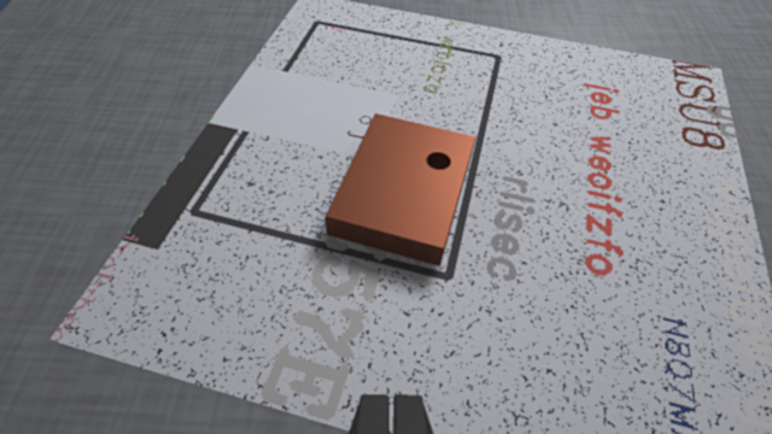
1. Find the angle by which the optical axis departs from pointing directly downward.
37 deg.
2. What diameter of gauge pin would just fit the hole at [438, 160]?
0.5 inches.
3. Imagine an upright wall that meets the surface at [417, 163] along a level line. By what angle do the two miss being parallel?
90 deg.
